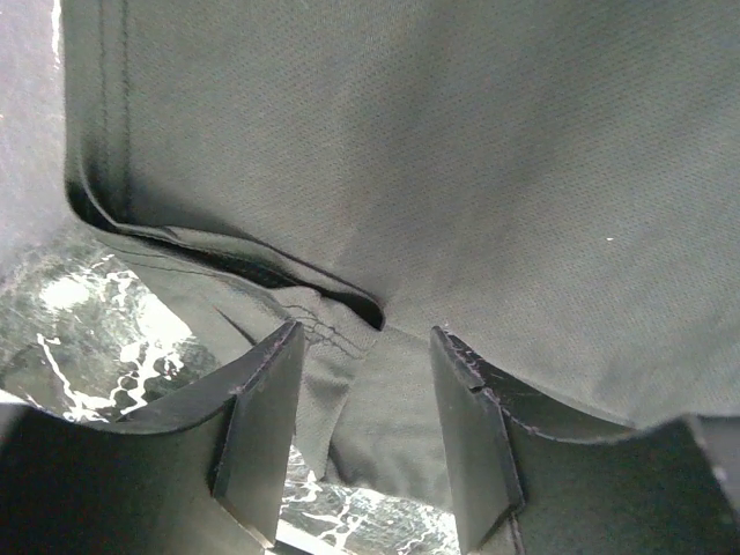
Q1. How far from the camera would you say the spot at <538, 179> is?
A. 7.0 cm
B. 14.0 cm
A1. B

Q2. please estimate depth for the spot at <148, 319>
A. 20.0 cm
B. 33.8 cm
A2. A

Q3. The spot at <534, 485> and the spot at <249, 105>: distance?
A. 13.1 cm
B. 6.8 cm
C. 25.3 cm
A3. A

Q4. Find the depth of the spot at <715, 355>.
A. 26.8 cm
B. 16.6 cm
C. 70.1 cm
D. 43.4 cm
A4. B

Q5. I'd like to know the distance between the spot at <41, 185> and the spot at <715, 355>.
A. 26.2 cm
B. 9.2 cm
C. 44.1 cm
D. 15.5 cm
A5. A

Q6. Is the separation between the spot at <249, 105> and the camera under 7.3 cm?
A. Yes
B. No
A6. B

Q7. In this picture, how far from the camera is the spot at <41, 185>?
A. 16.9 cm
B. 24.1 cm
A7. A

